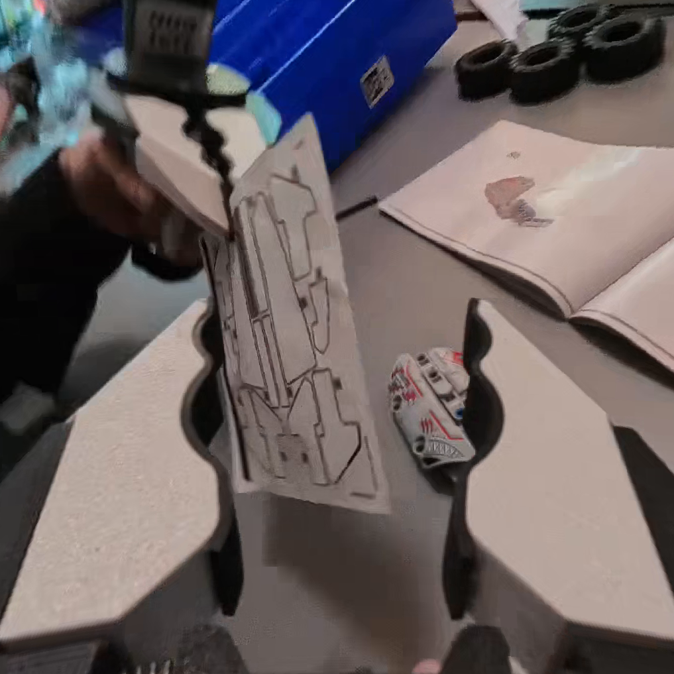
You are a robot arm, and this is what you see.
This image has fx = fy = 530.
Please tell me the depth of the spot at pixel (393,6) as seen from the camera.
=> ~19.2 in.
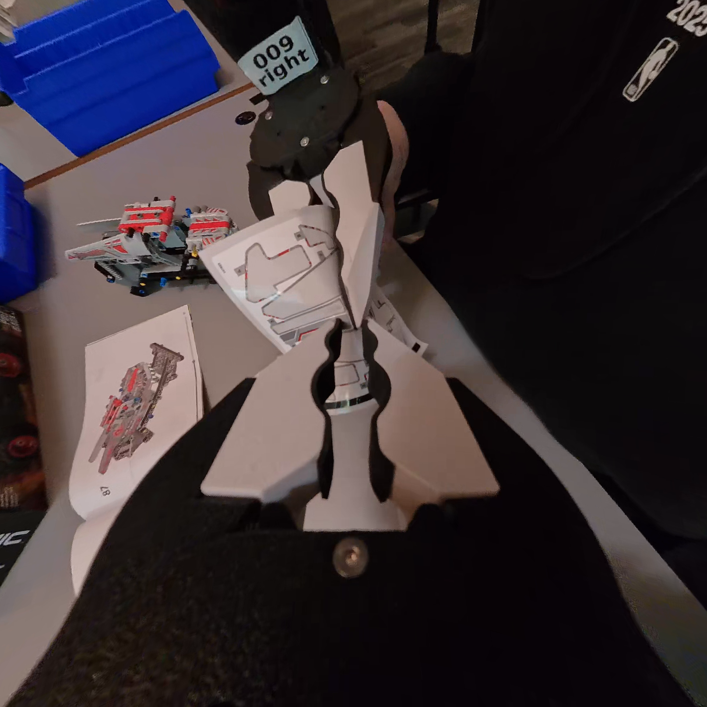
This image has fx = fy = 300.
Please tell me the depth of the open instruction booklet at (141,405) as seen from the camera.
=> ~11.8 in.
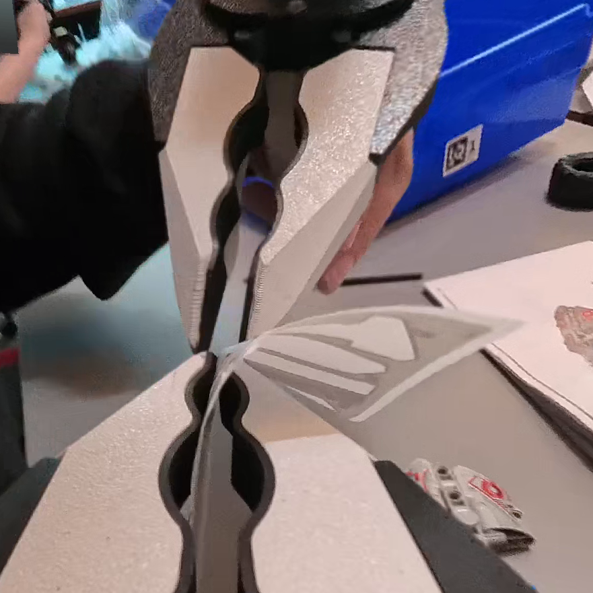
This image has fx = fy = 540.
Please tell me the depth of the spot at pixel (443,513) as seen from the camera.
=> ~3.3 in.
